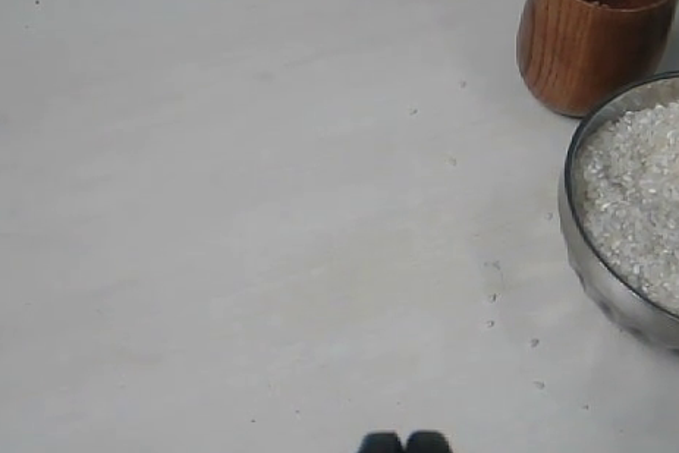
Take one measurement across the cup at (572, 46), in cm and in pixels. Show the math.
Actual size ≈ 7.4 cm
Endpoints: (518, 46), (665, 46)
Apparent size = 665 - 518 = 147 px
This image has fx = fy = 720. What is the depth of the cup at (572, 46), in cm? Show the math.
Distance from the camera = focal length · actual size / apparent size = 720 · 7.4 / 147 = 36.2 cm
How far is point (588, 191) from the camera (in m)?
0.315
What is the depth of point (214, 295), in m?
0.349
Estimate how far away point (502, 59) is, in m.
0.433
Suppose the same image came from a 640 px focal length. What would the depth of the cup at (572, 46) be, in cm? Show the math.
Distance from the camera = focal length · actual size / apparent size = 640 · 7.4 / 147 = 32.2 cm
